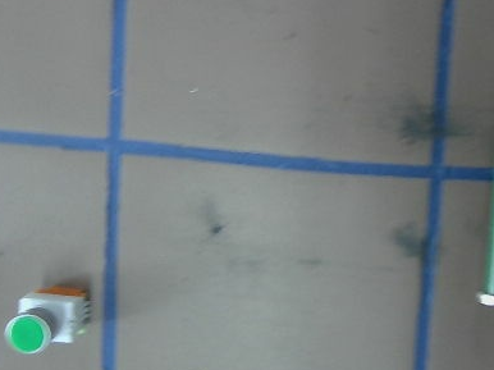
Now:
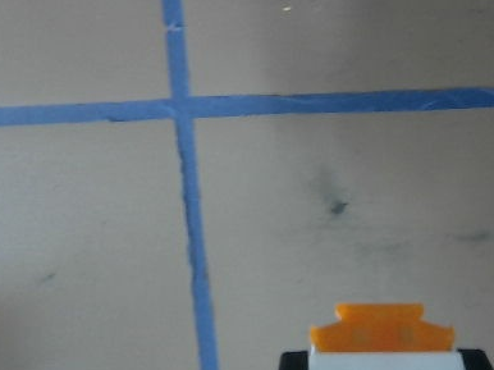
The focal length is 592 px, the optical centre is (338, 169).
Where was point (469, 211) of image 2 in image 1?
[305, 243]
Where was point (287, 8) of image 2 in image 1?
[193, 90]
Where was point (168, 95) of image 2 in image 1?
[105, 136]
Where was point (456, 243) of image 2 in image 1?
[294, 265]
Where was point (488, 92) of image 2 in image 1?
[324, 162]
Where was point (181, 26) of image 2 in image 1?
[121, 92]
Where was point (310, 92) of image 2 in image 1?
[204, 147]
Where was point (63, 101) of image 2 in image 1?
[32, 131]
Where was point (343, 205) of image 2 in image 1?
[220, 227]
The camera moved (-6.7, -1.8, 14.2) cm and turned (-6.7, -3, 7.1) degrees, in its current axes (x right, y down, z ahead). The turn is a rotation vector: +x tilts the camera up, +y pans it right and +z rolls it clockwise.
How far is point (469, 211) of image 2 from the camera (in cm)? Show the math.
Same point in image 1: (305, 243)
Lens distortion: small
With the camera's turn undone = (305, 243) rotated by (6.7, 3, -7.1) degrees = (341, 175)
Shift in x = 341 - 469 = -128 px
Pixels from centre = 341 - 338 = 3 px
Depth = (focal length * move right - pixels from centre * move ahead) / shift = (592 * (-6.7) - 3 * 14.2) / (-128) = (-3966.4 - 42.6) / (-128) = -4009 / (-128) = 31.3 cm
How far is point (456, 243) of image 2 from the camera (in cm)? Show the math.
Same point in image 1: (294, 265)
Lens distortion: small
With the camera's turn undone = (294, 265) rotated by (6.7, 3, -7.1) degrees = (333, 198)
Shift in x = 333 - 456 = -123 px
Pixels from centre = 333 - 338 = -5 px
Depth = (focal length * move right - pixels from centre * move ahead) / shift = (592 * (-6.7) - (-5) * 14.2) / (-123) = (-3966.4 - (-71)) / (-123) = -3895.4 / (-123) = 31.7 cm
